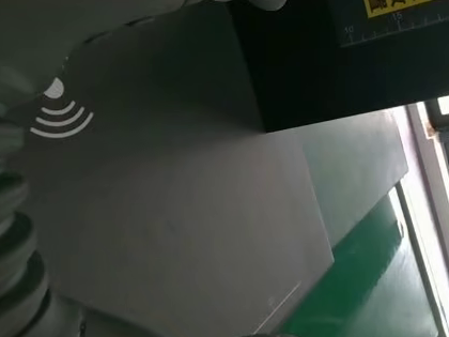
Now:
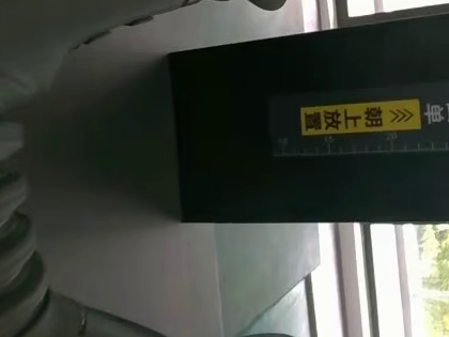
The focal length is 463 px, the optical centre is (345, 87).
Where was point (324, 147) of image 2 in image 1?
[393, 25]
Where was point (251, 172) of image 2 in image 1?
[323, 68]
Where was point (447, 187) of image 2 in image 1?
out of view
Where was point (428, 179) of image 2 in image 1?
out of view
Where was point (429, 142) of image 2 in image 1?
out of view
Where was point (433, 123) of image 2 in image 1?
out of view
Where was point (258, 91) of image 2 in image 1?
out of view
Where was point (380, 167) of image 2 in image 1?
out of view
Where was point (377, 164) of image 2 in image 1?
out of view
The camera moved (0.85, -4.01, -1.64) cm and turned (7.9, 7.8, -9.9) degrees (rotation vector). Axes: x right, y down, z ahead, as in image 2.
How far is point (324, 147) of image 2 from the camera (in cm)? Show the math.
Same point in image 1: (393, 25)
Lens distortion: small
Corrected for the turn = (393, 25) rotated by (-7.9, -7.8, 9.9) degrees = (334, 93)
Disparity in y = 93 - 147 = -54 px
Pixels from centre = 93 - 87 = 6 px
Depth = (focal length * move down - pixels from centre * move ahead) / disparity = (463 * (-4.01) - 6 * (-1.64)) / (-54) = (-1856.63 - (-9.84)) / (-54) = -1846.79 / (-54) = 34.2 cm
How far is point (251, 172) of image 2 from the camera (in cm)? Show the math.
Same point in image 1: (323, 68)
Lens distortion: small
Corrected for the turn = (323, 68) rotated by (-7.9, -7.8, 9.9) degrees = (257, 123)
Disparity in y = 123 - 172 = -49 px
Pixels from centre = 123 - 87 = 36 px
Depth = (focal length * move down - pixels from centre * move ahead) / disparity = (463 * (-4.01) - 36 * (-1.64)) / (-49) = (-1856.63 - (-59.04)) / (-49) = -1797.59 / (-49) = 36.7 cm
